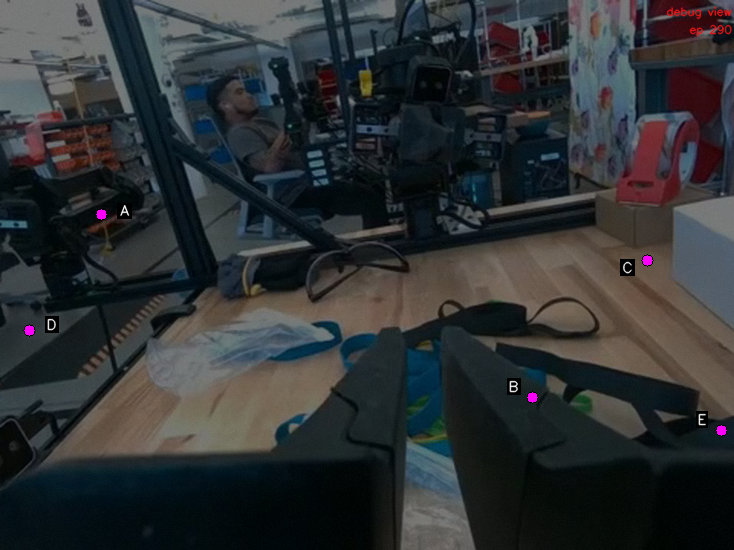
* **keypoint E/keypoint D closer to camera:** Keypoint E.
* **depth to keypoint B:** 73 millimetres.
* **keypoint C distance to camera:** 571 millimetres.
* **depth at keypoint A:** 782 millimetres.
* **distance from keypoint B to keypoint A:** 840 millimetres.
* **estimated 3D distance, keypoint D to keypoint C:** 3522 millimetres.
